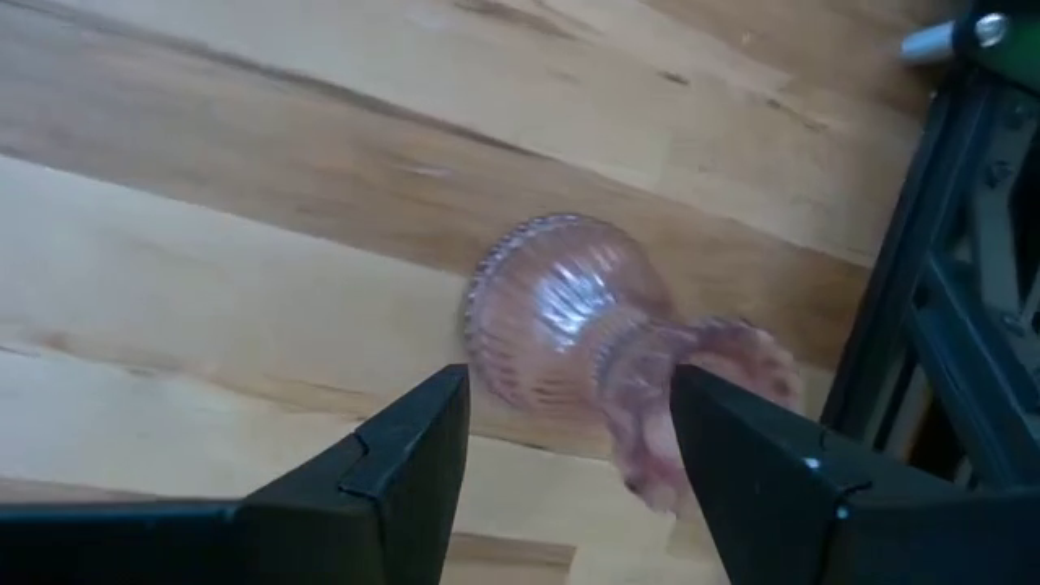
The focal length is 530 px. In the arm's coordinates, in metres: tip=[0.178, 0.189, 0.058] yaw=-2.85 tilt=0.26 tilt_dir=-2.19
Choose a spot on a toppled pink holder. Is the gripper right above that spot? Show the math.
Toppled pink holder: at (579, 340)
Where the gripper would land: (523, 313)
Gap right in the picture ≈ 0.017 m
Gap up in the picture ≈ -0.008 m
Picture right, in the arm's axes = (cos(yaw), sin(yaw)) = (cos(-2.85), sin(-2.85)) = (-0.958, -0.287)
Picture up, in the arm's axes = (-sin(yaw), cos(yaw)) = (0.287, -0.958)
Move = gap right × picture right + gap up × picture up = 0.017 × (-0.958, -0.287) + (-0.008) × (0.287, -0.958) = (-0.019, 0.003) m
Goal = tip + move = (0.178, 0.189) + (-0.019, 0.003) = (0.159, 0.192) m
Length of the move = √((-0.019)² + 0.003²) = 0.019 m
Lined up (within 0.02 m)? 0.019 < 0.02, so yes
